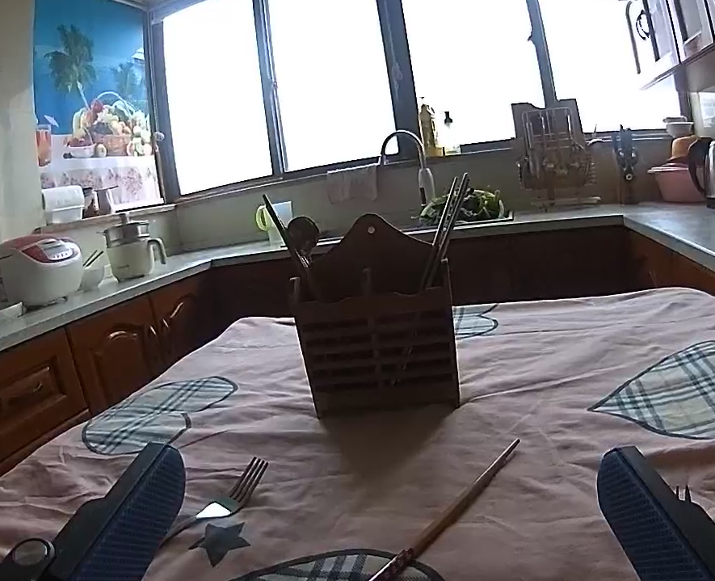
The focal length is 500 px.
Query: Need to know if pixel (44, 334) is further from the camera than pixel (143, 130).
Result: no
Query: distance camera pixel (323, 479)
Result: 36.2 cm, roughly.
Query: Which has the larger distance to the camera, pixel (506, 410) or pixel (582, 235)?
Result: My answer is pixel (582, 235).
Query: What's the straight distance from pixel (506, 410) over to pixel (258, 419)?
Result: Best guess: 24.0 cm.
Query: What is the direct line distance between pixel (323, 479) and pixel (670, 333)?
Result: Around 42.8 cm.
